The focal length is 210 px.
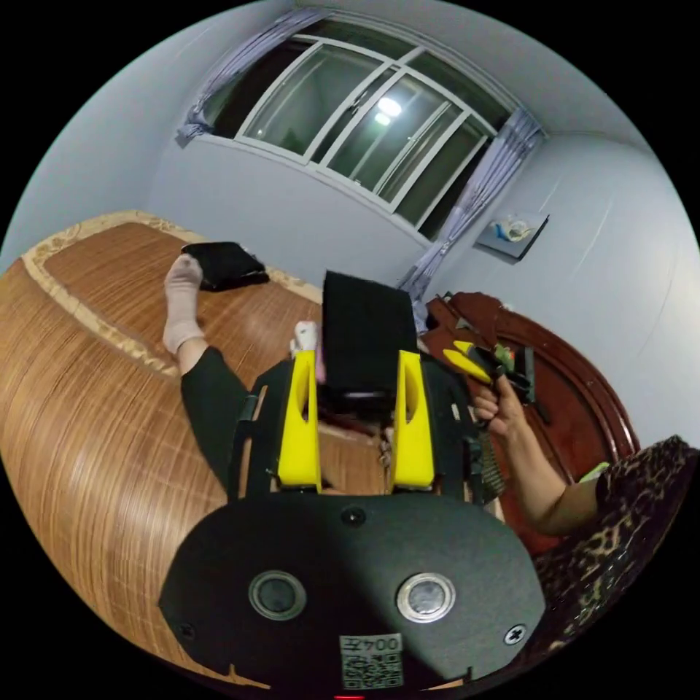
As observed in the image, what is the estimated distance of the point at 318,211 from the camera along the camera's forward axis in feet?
5.61

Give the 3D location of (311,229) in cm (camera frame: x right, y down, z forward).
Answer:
(-41.9, -128.3, 180.7)

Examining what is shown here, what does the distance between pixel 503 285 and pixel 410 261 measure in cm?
103.2

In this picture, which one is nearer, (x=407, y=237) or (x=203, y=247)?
(x=203, y=247)

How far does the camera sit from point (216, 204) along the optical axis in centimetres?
148.2

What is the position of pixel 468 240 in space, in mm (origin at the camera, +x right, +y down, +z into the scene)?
(1290, -1307, 1882)

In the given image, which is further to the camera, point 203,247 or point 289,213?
point 289,213

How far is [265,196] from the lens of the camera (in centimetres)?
154.3

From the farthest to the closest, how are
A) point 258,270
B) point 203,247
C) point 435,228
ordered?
point 435,228
point 258,270
point 203,247

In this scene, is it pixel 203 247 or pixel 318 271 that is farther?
pixel 318 271

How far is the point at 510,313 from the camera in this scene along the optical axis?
46.26 inches

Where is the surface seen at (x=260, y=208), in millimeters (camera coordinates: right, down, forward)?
(-924, -1477, 1609)

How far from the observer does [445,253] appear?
6.277ft

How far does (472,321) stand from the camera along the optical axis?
1368 millimetres

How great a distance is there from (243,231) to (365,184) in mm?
1356

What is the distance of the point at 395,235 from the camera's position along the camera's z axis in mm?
1918

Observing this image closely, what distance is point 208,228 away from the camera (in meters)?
1.61

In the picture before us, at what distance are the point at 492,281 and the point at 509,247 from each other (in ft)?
1.23

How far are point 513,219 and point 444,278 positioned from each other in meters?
1.03

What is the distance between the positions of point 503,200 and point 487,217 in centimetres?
33.6

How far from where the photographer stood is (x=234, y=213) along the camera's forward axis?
1.58 meters

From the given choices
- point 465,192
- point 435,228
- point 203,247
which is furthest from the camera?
point 435,228

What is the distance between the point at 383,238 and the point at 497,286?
1.22 metres
